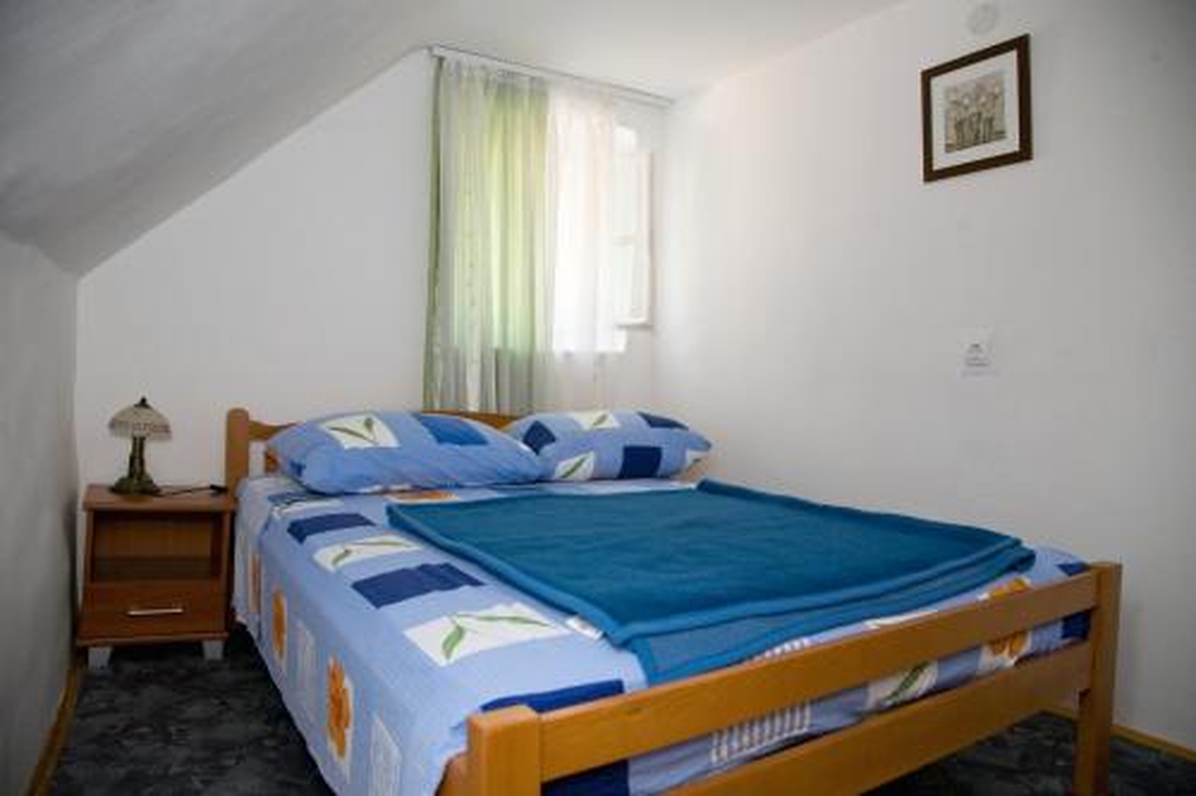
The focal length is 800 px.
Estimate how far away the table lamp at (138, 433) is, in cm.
251.6
